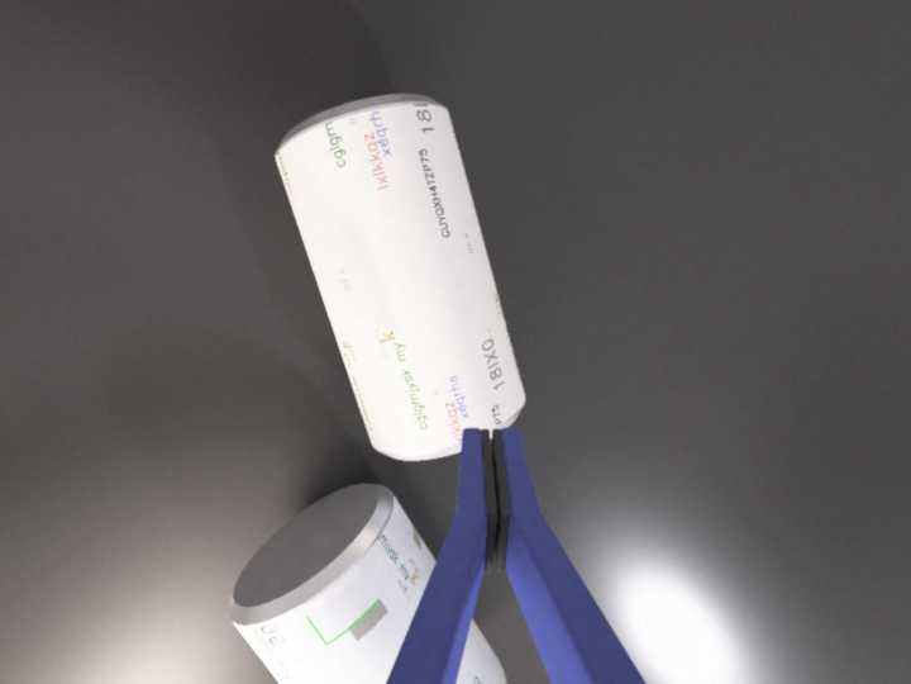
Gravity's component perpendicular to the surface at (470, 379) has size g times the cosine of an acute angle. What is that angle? 18°
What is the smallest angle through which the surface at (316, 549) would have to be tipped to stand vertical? 0°
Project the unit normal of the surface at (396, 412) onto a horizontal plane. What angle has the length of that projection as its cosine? 58°
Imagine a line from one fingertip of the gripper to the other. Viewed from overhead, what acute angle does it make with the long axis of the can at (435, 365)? 74°
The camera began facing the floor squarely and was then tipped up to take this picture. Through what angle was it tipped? 12°
